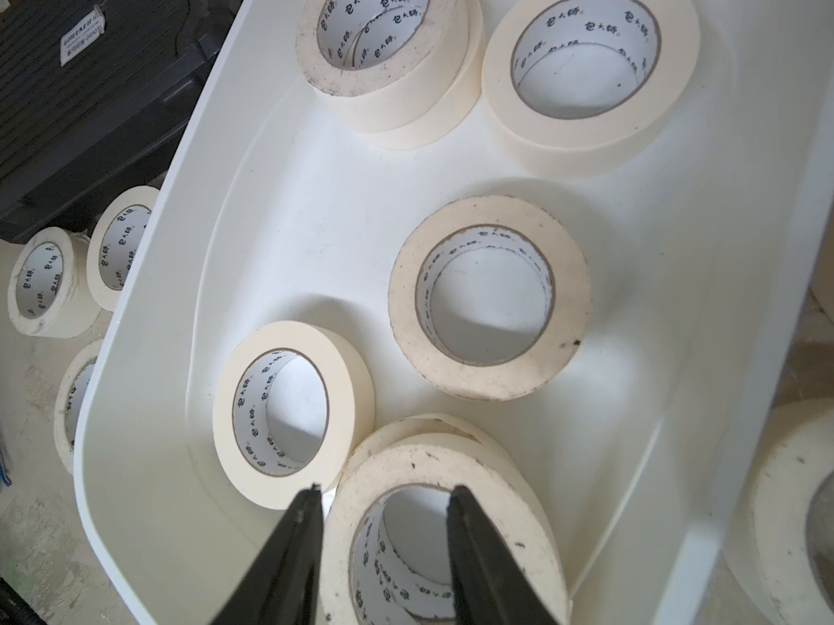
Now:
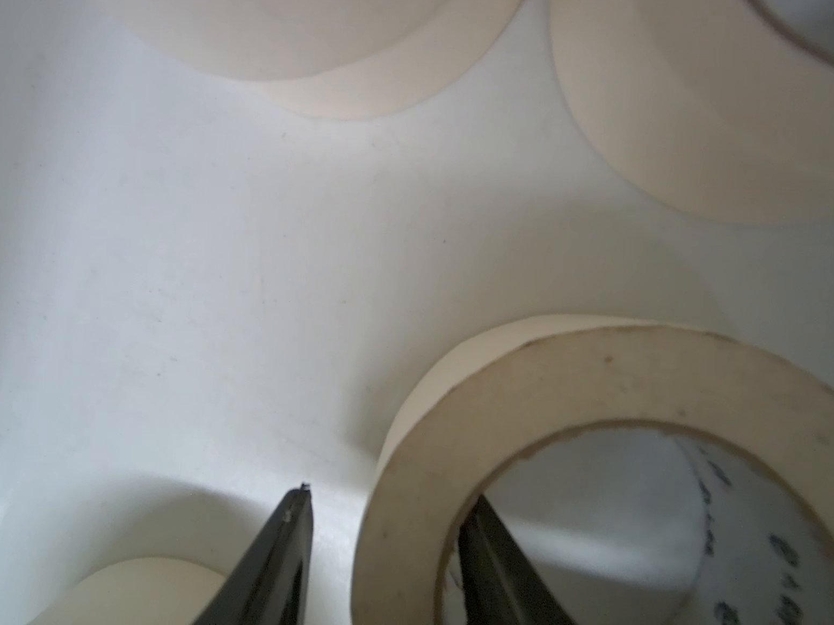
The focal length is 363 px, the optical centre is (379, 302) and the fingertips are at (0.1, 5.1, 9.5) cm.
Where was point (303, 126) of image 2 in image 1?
[388, 153]
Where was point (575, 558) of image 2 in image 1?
[487, 320]
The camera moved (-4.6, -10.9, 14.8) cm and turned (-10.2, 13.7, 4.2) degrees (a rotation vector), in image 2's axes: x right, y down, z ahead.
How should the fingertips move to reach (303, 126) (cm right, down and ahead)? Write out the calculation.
In image 1: (388, 153)
Lens distortion: small, but non-square pixels can throw off triangulation
Depth ~ 11.6 cm
Right of the camera ~ -2.4 cm
Down from the camera ~ -5.3 cm
Offset = (right, down, depth) - fingertips = (-2.4, -5.3, 11.6) - (0.1, 5.1, 9.5) = (-2.5, -10.4, 2.1) cm
Between the fingers? no
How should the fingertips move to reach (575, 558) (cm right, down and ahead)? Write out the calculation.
In image 1: (487, 320)
Lens distortion: small
Corrected for the turn = (487, 320) rotated by (10.2, -13.7, -4.2) degrees = (396, 251)
Disparity in y = 251 - 558 = -307 px
Pixels from centre = 251 - 302 = -51 px
Depth = (focal length * move down - pixels from centre * move ahead) / disparity = (363 * (-10.9) - (-51) * 14.8) / (-307) = (-3956.7 - (-754.8)) / (-307) = -3201.9 / (-307) = 10.4 cm
Right of the camera ~ 5.7 cm
Down from the camera ~ 6.9 cm
Offset = (right, down, depth) - fingertips = (5.7, 6.9, 10.4) - (0.1, 5.1, 9.5) = (5.6, 1.8, 0.9) cm
Between the fingers? no
